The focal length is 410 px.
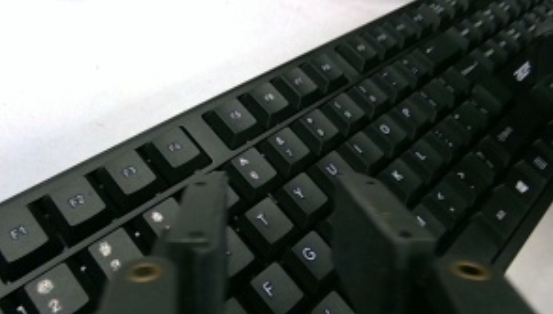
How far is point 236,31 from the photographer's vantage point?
22.8 cm

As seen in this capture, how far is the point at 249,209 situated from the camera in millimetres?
147

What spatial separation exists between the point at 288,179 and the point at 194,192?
7.1 cm

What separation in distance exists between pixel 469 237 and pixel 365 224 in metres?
0.103

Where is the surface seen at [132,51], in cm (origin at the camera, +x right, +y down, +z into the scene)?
(-7.0, -5.1, 19.6)

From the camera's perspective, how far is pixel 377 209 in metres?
0.085

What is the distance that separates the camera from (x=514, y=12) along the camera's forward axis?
28.7cm

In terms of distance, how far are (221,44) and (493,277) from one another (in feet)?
0.598

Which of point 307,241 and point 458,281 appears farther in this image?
point 307,241

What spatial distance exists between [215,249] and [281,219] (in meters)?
0.070

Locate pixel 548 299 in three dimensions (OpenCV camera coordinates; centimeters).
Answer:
(12.0, 6.4, 18.5)

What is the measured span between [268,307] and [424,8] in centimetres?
20.6

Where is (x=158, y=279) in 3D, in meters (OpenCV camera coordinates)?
(-0.019, 0.020, 0.065)

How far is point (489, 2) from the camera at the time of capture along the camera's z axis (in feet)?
0.945

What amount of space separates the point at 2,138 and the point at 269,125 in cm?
10.4

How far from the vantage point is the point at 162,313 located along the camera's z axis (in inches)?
2.25

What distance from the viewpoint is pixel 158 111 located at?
180mm

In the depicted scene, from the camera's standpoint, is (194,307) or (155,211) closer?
(194,307)

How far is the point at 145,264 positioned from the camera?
2.69 inches

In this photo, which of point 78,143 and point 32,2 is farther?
point 32,2

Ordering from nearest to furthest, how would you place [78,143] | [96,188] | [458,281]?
[458,281] < [96,188] < [78,143]

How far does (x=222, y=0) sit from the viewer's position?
0.784 feet

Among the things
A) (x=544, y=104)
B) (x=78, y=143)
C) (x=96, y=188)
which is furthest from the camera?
(x=544, y=104)
